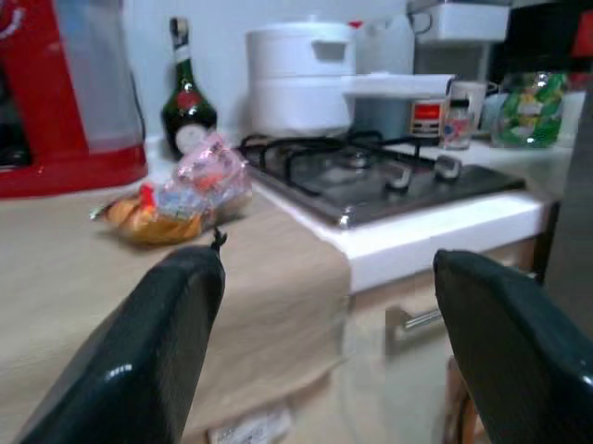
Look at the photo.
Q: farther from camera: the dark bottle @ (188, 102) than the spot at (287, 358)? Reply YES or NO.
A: YES
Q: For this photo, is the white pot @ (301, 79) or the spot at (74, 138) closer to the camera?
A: The spot at (74, 138) is closer to the camera.
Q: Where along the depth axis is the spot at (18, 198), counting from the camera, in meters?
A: I'd estimate 0.468 meters.
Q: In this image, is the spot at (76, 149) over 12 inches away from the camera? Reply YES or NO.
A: YES
